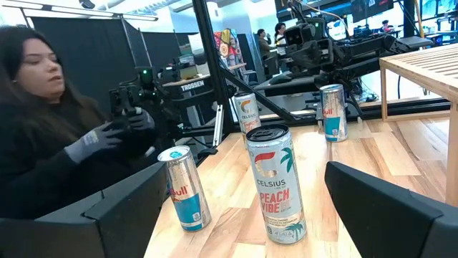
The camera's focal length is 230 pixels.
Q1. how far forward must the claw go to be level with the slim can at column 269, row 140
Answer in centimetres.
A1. 15.2

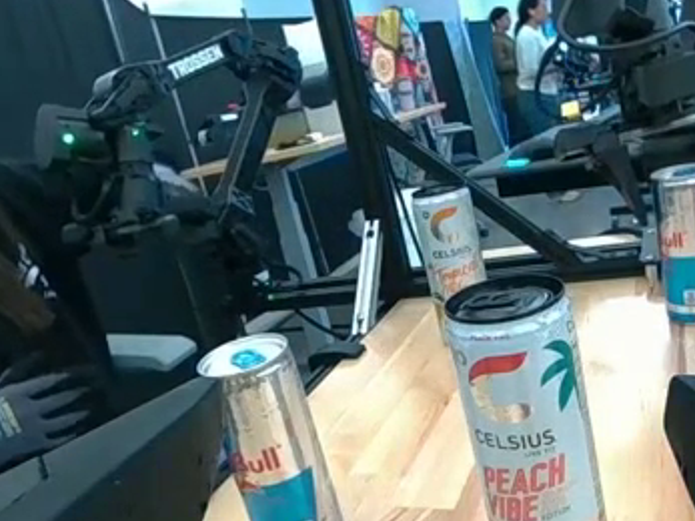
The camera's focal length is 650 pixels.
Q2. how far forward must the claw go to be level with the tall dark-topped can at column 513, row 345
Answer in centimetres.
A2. 14.9

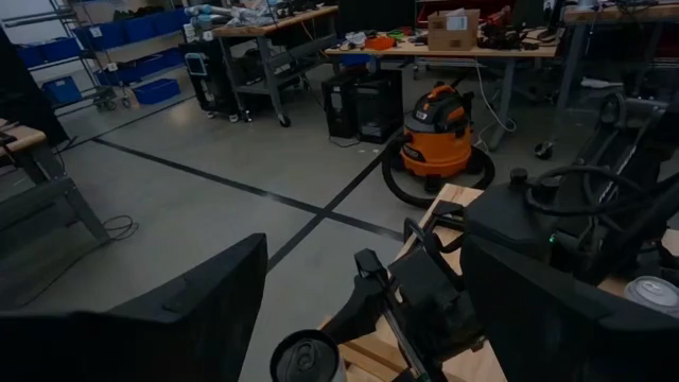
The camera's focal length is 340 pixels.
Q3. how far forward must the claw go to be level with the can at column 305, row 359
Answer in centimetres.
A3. 10.8

